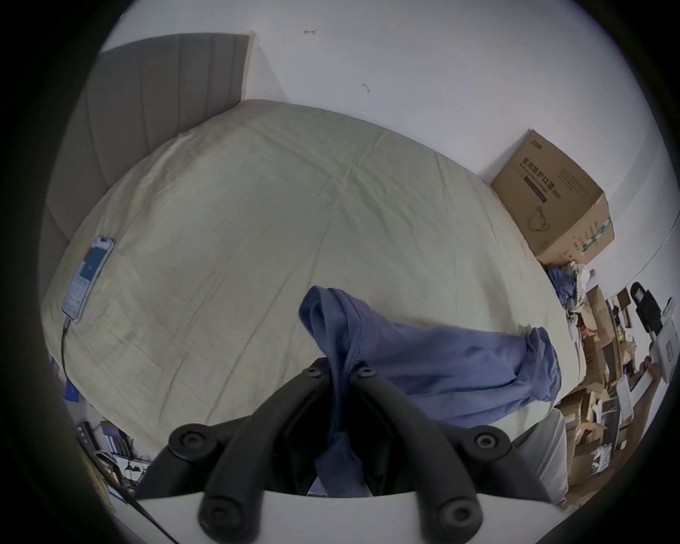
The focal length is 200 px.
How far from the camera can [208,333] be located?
18.6 centimetres

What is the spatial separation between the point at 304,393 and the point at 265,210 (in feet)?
0.969

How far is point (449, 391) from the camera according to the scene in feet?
0.715

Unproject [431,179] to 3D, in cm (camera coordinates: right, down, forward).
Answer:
(30.2, -31.2, 57.8)

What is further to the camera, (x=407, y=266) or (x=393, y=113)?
(x=393, y=113)

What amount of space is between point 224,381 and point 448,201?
66.2cm

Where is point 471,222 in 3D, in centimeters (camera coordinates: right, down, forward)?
(39.0, -14.8, 50.4)

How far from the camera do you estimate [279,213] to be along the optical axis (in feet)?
1.004

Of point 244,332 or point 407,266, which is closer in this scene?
point 244,332

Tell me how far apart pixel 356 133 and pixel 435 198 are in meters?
0.388

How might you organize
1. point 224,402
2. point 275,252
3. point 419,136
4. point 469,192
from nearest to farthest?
point 224,402, point 275,252, point 469,192, point 419,136

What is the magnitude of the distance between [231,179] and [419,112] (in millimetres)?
949

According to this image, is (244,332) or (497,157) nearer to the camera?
(244,332)

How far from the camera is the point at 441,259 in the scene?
0.361m

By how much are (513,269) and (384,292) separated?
1.606 feet

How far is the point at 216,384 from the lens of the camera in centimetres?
16.0

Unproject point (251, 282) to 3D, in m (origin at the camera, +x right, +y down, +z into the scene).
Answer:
(-0.110, 0.012, 0.234)

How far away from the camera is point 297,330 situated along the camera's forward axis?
0.220 meters

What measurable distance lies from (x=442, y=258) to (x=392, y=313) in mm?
185

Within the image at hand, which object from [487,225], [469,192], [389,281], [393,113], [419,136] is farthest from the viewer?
[419,136]

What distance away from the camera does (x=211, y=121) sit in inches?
18.44

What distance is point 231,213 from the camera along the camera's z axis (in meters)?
0.281

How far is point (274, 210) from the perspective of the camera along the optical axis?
306 mm
